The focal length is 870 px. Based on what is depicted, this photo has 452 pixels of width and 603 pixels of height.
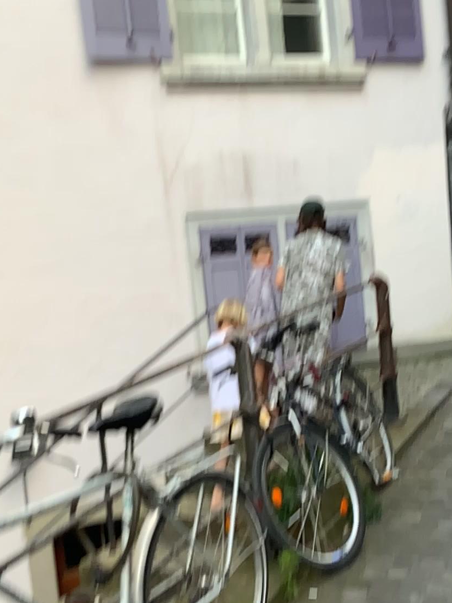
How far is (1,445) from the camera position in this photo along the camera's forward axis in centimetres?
194

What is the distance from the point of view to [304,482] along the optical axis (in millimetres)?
3819

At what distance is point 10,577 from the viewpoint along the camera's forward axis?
2.10 m

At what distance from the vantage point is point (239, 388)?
3.59 m

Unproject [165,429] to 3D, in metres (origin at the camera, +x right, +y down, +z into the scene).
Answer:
(-0.19, 0.40, 2.67)

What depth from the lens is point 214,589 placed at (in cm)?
278

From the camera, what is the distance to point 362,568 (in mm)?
3553

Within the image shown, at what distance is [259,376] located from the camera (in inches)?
145

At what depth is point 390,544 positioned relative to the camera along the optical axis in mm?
3779

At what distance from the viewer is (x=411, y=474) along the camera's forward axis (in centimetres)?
468

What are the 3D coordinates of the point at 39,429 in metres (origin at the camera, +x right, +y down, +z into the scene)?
(-0.43, 0.29, 1.98)
